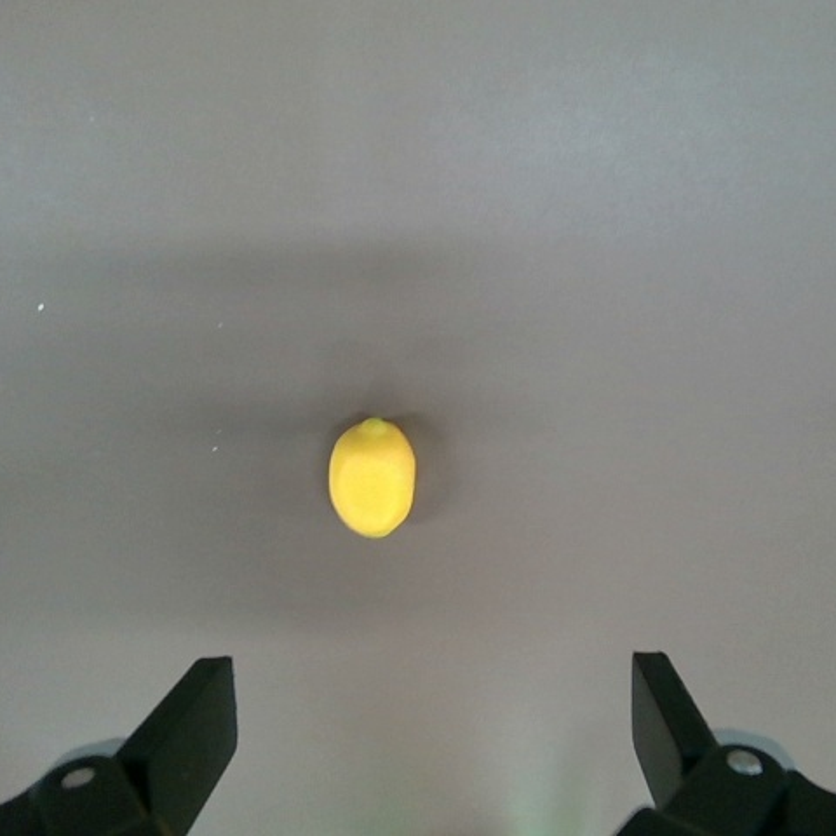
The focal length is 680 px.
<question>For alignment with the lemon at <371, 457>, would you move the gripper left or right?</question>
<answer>Left</answer>
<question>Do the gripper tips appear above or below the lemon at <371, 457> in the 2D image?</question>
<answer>Below</answer>
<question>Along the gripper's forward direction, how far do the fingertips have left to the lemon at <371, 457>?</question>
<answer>31cm</answer>
